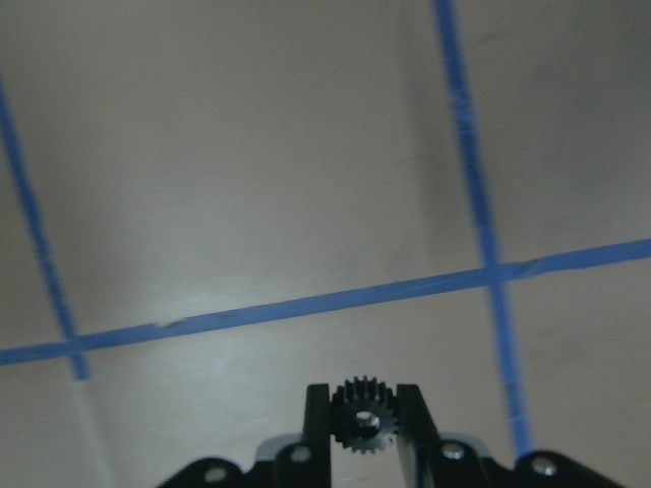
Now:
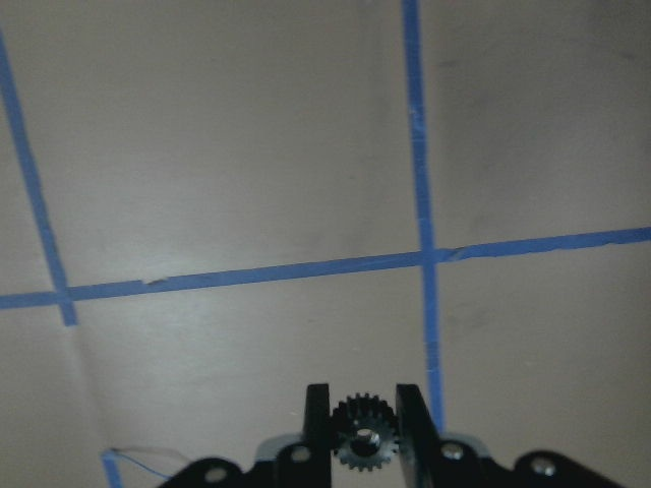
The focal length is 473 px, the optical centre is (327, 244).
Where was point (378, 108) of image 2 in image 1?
[416, 98]
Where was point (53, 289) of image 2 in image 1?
[60, 339]
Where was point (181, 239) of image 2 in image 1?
[197, 272]
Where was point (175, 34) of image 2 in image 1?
[177, 39]
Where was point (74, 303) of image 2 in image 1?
[84, 354]
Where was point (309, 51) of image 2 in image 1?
[328, 40]
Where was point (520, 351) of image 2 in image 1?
[625, 388]
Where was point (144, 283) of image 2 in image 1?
[160, 326]
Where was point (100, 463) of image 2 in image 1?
out of view
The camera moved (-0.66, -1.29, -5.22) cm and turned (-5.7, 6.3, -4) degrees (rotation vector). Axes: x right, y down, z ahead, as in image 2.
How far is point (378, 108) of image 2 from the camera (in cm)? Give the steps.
Match in image 1: (416, 98)
Lens distortion: small
Corrected for the turn = (416, 98) rotated by (5.7, -6.3, 4) degrees = (377, 52)
Disparity in y = 52 - 108 = -56 px
Pixels from centre = 52 - 244 = -192 px
Depth = (focal length · move down - pixels from centre · move ahead) / disparity = (473 · (-1.29) - (-192) · (-5.22)) / (-56) = (-610.17 - 1002.24) / (-56) = -1612.41 / (-56) = 28.8 cm
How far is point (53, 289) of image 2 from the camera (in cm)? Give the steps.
Match in image 1: (60, 339)
Lens distortion: small
Corrected for the turn = (60, 339) rotated by (5.7, -6.3, 4) degrees = (-14, 274)
Disparity in x = -14 - 53 = -67 px
Pixels from centre = -14 - 327 = -341 px
Depth = (focal length · move right - pixels from centre · move ahead) / disparity = (473 · (-0.66) - (-341) · (-5.22)) / (-67) = (-312.18 - 1780.02) / (-67) = -2092.2 / (-67) = 31.2 cm
